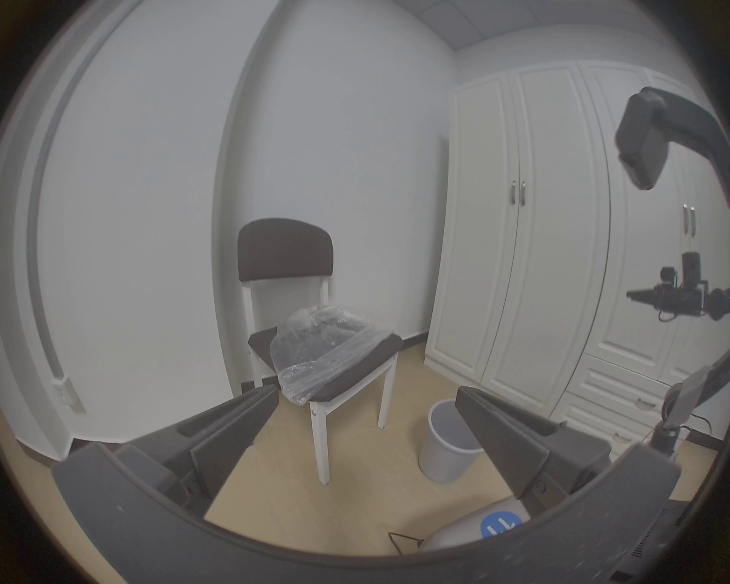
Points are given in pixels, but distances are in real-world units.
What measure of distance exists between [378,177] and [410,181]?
0.247 m

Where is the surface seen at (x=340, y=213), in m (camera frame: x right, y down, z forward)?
(-0.113, -0.371, 0.882)

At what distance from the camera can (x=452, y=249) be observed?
100.1 cm

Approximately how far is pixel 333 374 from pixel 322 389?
0.125 ft

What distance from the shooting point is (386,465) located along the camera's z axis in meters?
0.559

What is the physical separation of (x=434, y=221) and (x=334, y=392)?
4.159ft

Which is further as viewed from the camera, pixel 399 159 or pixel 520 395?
pixel 399 159

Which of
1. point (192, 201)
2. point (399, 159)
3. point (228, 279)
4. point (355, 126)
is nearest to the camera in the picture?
point (192, 201)

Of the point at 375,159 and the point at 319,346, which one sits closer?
the point at 319,346

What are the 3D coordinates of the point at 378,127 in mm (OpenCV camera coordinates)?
(75, -889, 867)

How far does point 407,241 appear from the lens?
1.172 metres

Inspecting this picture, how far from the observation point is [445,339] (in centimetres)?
108.1

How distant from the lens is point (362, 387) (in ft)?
1.658

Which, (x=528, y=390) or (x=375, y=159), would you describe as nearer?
(x=528, y=390)

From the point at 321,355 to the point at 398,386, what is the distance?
748 millimetres

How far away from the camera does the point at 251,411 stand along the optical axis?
67 mm

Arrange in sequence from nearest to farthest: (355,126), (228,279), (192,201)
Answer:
(192,201) < (228,279) < (355,126)

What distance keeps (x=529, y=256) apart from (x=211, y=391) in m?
1.270

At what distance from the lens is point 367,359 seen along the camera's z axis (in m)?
0.509

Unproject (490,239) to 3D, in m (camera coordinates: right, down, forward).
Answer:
(0.596, -0.251, 0.821)

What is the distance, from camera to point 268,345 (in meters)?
0.520

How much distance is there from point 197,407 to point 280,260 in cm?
55.1

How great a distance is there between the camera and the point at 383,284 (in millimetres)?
1142
